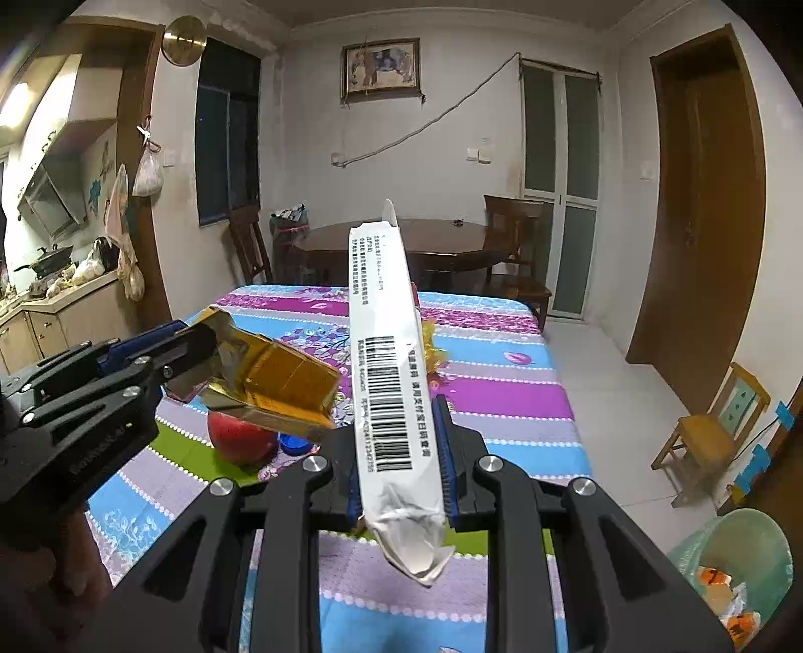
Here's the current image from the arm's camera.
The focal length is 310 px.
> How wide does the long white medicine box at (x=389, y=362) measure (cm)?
2.0 cm
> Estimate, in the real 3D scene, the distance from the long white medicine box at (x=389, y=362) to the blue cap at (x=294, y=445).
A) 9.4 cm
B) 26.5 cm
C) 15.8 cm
B) 26.5 cm
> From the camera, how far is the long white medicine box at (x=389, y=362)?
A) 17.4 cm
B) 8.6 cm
B) 8.6 cm
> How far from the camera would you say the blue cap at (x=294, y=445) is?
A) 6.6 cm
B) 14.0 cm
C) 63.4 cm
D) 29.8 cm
D) 29.8 cm
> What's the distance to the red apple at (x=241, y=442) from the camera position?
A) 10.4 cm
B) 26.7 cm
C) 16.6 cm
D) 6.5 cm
B) 26.7 cm
